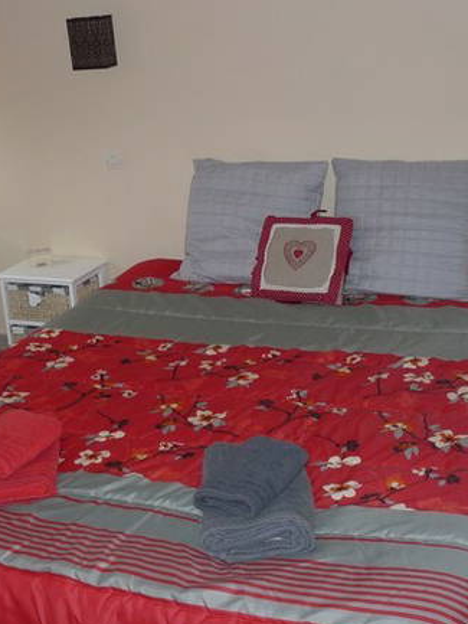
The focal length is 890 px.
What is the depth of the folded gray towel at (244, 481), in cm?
172.9
